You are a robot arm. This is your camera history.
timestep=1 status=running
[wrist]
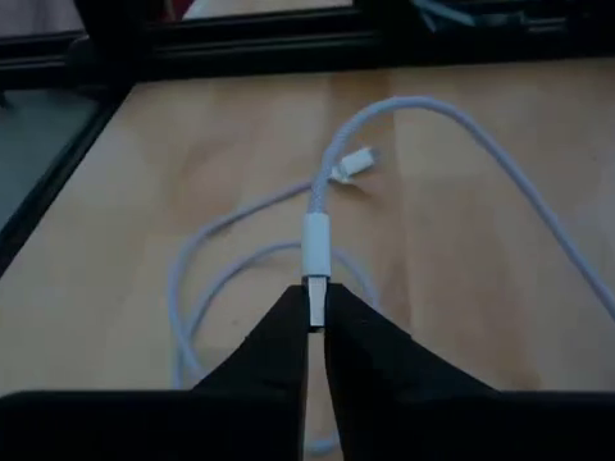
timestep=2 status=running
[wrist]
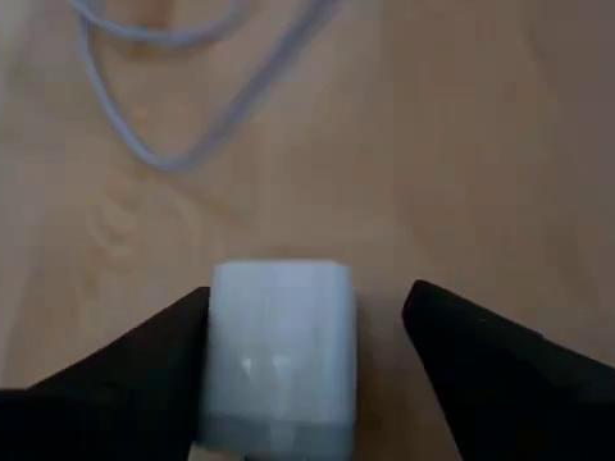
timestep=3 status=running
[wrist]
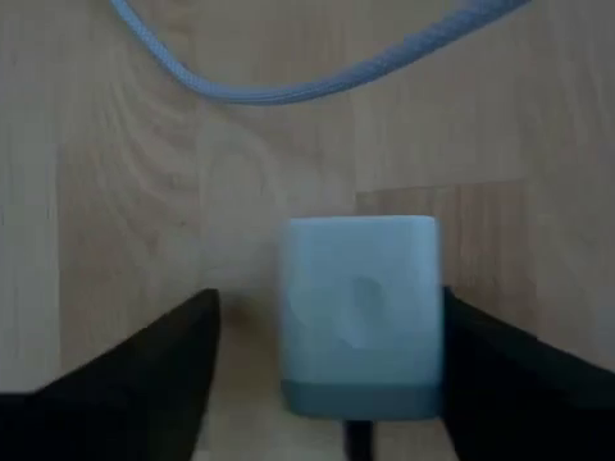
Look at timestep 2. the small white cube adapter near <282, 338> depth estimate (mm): 87
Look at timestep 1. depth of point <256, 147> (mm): 262
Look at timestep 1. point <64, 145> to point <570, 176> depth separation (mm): 62
